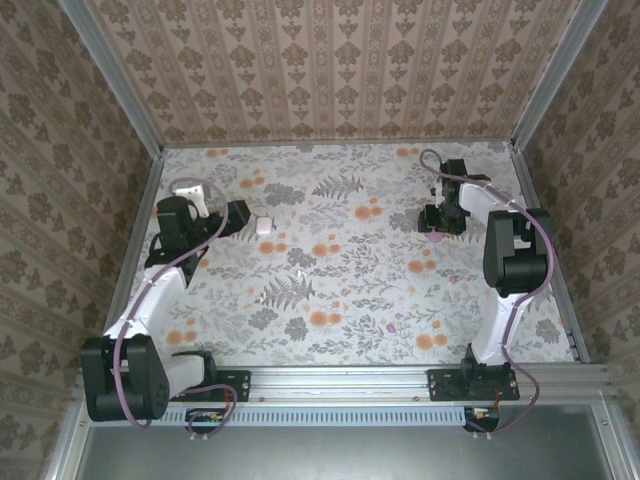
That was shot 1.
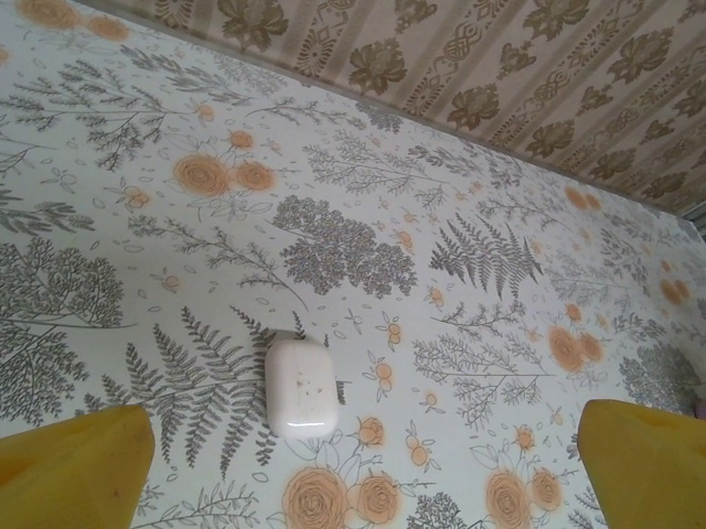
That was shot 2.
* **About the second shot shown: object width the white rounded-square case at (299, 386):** 1.7 inches.
